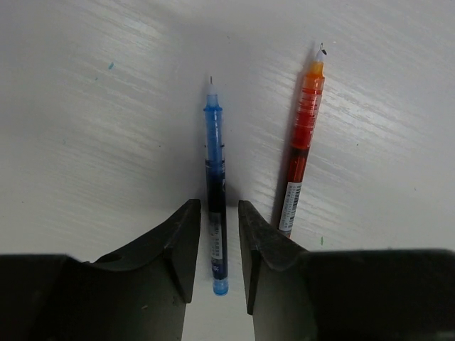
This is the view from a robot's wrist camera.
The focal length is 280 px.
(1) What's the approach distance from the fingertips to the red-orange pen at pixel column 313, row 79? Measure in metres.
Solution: ~0.028 metres.
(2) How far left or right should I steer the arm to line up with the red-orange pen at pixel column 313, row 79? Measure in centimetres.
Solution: 4.3 centimetres right.
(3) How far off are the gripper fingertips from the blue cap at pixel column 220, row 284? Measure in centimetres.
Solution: ~5.4 centimetres.
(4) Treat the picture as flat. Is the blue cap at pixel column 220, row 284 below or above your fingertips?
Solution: Below.
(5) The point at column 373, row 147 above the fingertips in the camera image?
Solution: Yes.
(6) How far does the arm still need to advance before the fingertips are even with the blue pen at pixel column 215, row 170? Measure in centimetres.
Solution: ~0.7 centimetres.
